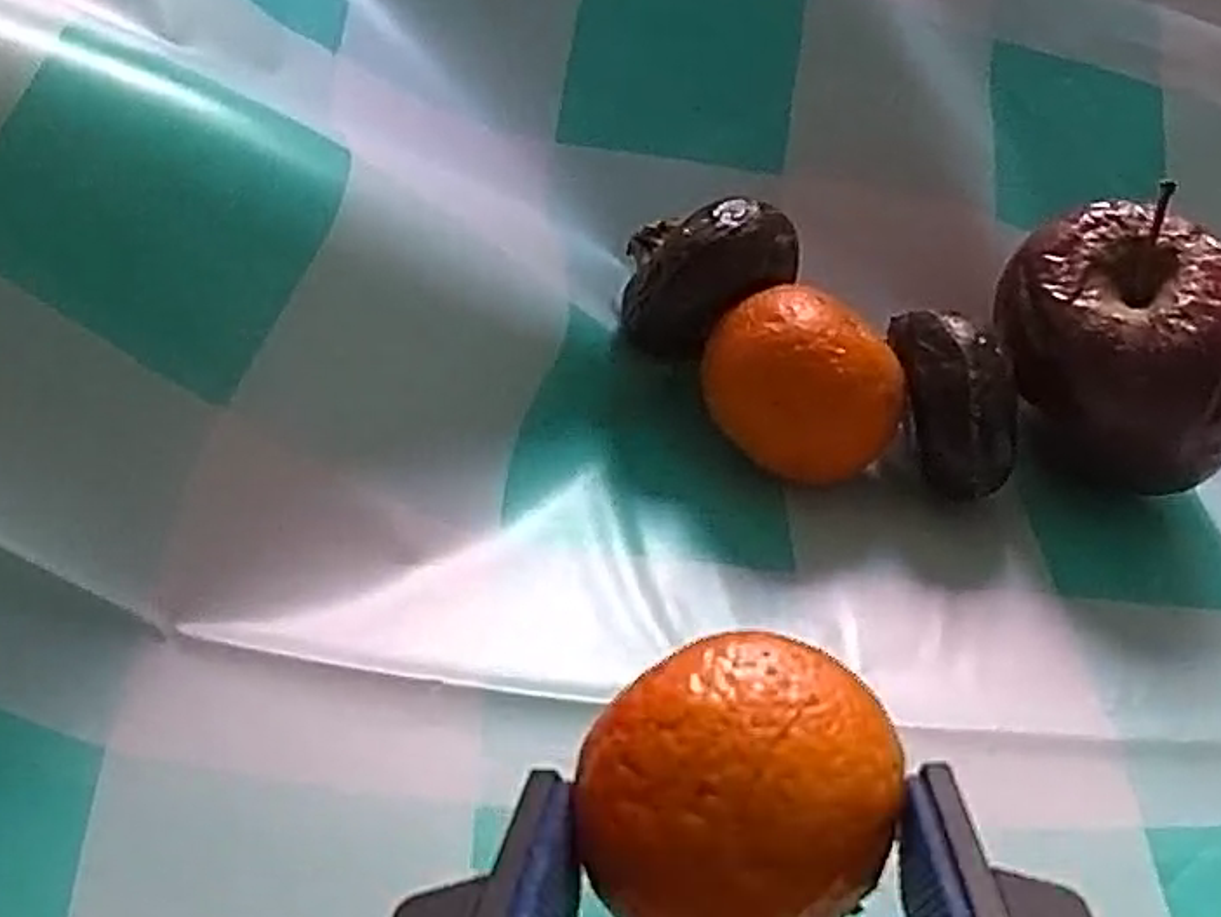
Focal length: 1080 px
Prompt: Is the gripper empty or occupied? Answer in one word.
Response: Occupied

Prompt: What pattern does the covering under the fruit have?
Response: Teal and pale checks

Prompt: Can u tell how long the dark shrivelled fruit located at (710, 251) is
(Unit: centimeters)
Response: around 4.2 centimetres

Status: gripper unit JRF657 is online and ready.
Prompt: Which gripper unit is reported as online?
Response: JRF657

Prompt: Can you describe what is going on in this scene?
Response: A gripper is holding an orange citrus fruit above a shiny checked plastic covering. Beyond it, another orange fruit sits between two dark, wrinkled items, with a dark red apple off to the right.

